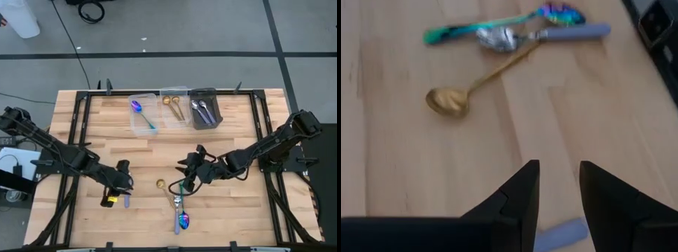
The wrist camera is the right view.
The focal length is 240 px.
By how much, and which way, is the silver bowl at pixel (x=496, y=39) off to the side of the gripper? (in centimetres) Maybe 6.0 centimetres to the left.
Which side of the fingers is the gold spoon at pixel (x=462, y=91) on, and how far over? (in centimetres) 9.3 centimetres to the left, approximately.
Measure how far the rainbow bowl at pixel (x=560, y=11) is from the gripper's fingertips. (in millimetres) About 255 millimetres straight-line.
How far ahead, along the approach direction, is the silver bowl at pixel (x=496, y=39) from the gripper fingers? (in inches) About 7.5 inches.
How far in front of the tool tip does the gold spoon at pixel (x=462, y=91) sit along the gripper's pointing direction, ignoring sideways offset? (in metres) The gold spoon at pixel (x=462, y=91): 0.153 metres.
